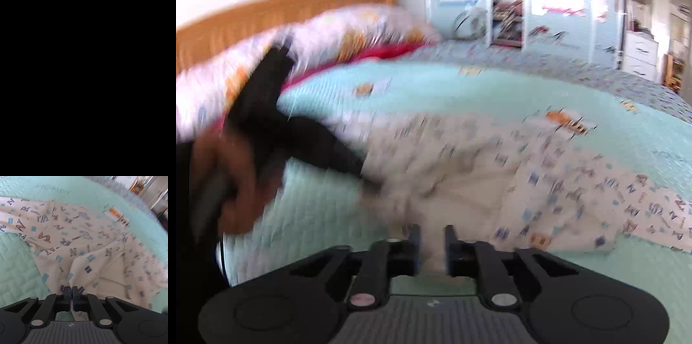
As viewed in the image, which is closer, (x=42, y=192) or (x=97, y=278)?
(x=97, y=278)

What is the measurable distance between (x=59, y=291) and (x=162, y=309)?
1.119 ft

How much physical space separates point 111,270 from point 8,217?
0.248m

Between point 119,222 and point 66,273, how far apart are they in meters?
0.346

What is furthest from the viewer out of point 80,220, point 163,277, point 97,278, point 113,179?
point 113,179

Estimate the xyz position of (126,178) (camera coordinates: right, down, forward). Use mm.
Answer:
(924, -1654, 1839)

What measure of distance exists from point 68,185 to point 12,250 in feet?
1.310

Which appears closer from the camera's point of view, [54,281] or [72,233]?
[54,281]

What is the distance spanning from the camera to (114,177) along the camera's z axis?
187.2 cm

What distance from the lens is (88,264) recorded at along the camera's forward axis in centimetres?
18.9

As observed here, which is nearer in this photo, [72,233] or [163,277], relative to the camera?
[72,233]

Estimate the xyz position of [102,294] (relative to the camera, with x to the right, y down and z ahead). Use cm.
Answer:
(3.2, 5.7, 19.0)

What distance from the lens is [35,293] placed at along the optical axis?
0.151 meters

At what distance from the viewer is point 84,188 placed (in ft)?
1.597

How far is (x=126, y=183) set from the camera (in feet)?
6.345

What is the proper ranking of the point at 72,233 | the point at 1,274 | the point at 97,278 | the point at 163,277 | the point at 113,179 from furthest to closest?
the point at 113,179 > the point at 163,277 > the point at 72,233 > the point at 97,278 > the point at 1,274

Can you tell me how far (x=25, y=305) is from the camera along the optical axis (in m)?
0.076

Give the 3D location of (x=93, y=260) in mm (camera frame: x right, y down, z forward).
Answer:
(16, 1, 197)

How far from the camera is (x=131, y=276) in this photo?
270 mm

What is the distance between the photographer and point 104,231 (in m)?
0.329

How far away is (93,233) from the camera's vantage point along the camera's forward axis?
0.298 metres

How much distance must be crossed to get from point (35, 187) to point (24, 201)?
12.3 cm

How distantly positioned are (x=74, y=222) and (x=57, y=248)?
107 millimetres
